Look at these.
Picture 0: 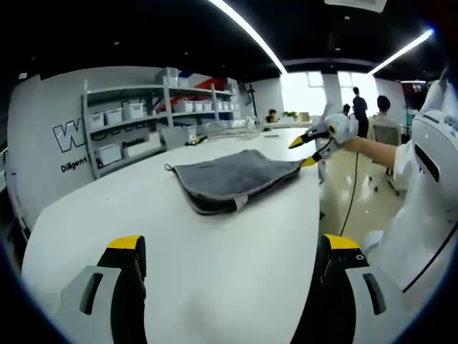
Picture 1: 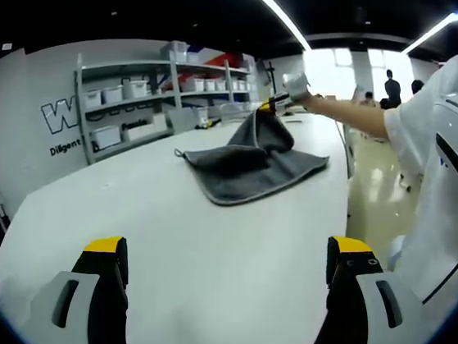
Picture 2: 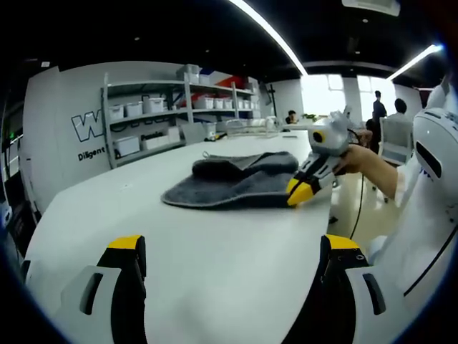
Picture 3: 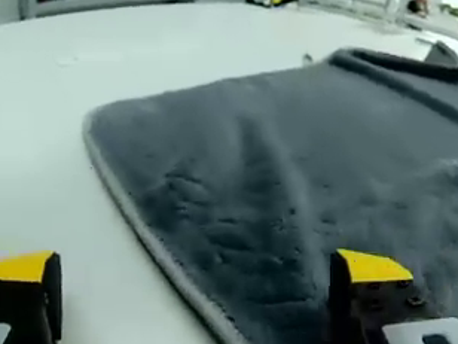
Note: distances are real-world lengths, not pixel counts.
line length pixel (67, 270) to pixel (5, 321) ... 0.073 meters
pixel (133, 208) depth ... 0.167 meters
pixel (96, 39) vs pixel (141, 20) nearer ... pixel (96, 39)
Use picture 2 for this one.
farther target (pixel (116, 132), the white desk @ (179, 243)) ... pixel (116, 132)
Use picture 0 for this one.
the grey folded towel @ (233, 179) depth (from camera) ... 0.399 meters
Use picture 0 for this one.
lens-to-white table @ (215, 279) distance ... 0.142 meters
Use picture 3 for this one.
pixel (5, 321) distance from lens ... 0.062 meters
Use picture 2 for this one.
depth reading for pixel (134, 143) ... 2.043 meters
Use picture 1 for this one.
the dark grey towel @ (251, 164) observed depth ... 0.429 meters
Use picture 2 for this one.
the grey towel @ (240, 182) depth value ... 0.364 meters
